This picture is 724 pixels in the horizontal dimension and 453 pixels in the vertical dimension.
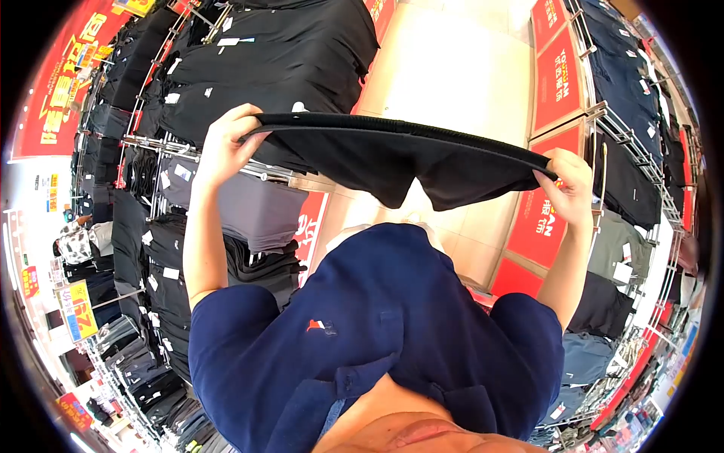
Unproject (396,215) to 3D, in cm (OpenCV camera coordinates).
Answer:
(22.3, -6.9, 139.2)

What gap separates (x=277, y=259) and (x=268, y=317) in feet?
2.02

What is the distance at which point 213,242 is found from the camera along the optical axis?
0.32 meters

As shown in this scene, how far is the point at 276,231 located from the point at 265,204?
5.12 inches

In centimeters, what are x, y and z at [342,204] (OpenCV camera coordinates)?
(-11.1, -15.0, 151.8)

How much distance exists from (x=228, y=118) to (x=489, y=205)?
1.43m

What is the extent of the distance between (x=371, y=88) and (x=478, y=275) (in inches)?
54.15

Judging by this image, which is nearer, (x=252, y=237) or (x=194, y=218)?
(x=194, y=218)

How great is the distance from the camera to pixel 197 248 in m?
0.29

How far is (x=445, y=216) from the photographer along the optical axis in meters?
1.33

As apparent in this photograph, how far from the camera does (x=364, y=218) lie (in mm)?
1535

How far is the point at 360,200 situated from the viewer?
1548 millimetres

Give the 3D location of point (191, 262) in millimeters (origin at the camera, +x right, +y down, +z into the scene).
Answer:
(-265, 56, 295)

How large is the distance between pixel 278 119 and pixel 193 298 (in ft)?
1.06

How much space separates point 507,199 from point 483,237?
0.30 meters

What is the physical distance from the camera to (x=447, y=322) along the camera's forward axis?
0.26m

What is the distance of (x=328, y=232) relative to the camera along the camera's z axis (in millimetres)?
1446

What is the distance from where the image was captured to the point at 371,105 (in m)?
1.38

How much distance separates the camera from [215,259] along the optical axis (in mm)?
333
